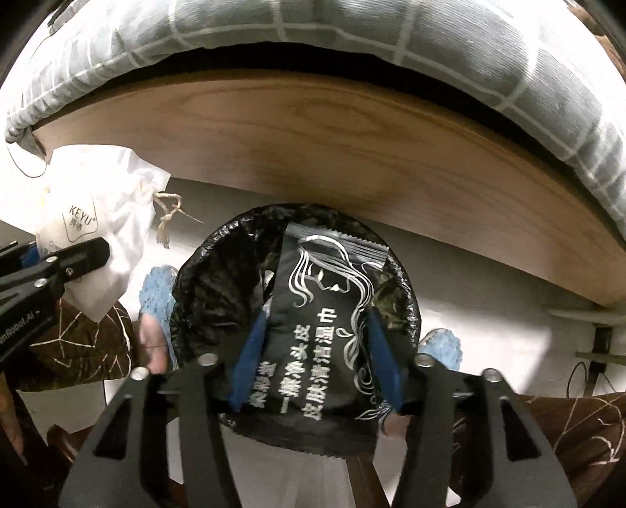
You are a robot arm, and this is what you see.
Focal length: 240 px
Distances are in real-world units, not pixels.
> How far does the spot at (x=139, y=176) sit from the spot at (x=433, y=322)? Use a full sentence.
The direct distance between the spot at (x=433, y=322) and the spot at (x=139, y=176) works out to 0.550 meters.
> Compared with the spot at (x=346, y=284), is the spot at (x=433, y=322) farther from the camera?
Yes
> depth of the spot at (x=238, y=356)
Use a full sentence.
Relative to the camera, the spot at (x=238, y=356) sits at a depth of 0.077 meters.
> Estimate the camera's range to the spot at (x=198, y=141). Use a full sentence.
The distance from the camera to the spot at (x=198, y=141) is 0.183 meters.
